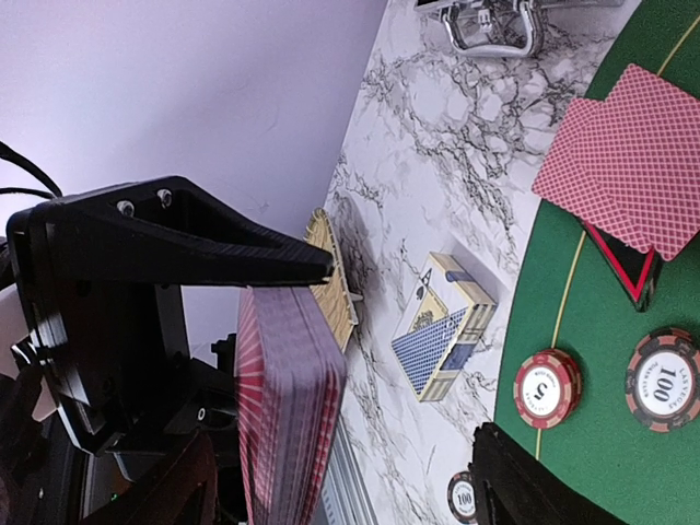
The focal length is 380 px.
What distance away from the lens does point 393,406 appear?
0.324 m

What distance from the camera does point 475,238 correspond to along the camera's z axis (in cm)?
25.3

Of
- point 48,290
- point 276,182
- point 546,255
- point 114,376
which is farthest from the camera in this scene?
point 276,182

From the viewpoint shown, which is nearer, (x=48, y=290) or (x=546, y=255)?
(x=48, y=290)

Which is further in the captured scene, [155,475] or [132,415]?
[132,415]

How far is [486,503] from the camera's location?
80 millimetres

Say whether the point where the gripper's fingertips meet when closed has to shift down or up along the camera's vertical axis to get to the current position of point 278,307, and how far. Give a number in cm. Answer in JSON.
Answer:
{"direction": "up", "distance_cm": 4.1}

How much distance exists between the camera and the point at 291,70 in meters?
0.493

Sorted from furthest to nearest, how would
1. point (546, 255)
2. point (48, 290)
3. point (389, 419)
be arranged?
point (389, 419)
point (546, 255)
point (48, 290)

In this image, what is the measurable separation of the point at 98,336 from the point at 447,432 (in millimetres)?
236

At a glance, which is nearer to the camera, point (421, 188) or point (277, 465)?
point (277, 465)

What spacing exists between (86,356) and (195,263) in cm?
5.6

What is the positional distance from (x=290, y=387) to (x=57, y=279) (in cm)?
8.1

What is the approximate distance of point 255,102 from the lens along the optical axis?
0.508 m

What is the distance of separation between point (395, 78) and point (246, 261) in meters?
0.377

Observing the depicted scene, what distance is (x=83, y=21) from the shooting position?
36.4 cm

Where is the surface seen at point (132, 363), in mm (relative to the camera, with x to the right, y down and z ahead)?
(-81, 41, 128)

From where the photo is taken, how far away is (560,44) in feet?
0.595

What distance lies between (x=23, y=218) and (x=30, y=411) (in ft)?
0.189

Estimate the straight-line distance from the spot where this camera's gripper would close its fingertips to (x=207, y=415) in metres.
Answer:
0.088

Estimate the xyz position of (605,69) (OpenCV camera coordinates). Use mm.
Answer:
(143, -103, 151)

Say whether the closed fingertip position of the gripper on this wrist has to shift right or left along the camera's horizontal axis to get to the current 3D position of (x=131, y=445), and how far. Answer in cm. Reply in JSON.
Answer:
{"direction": "left", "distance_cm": 7.7}

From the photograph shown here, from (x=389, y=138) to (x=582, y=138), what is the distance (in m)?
0.251

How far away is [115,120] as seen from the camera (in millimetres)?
461

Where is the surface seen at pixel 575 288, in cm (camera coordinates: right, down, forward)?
(12.1, 1.5, 16.9)

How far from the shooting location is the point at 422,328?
0.265m

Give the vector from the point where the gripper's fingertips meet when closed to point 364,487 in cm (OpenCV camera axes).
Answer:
(2.4, 18.8, 25.4)
